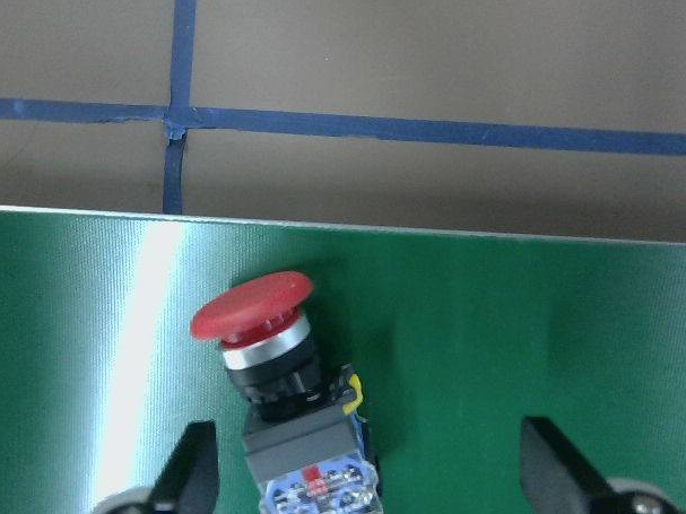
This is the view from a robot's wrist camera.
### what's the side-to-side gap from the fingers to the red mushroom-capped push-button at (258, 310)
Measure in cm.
3.2cm to the left

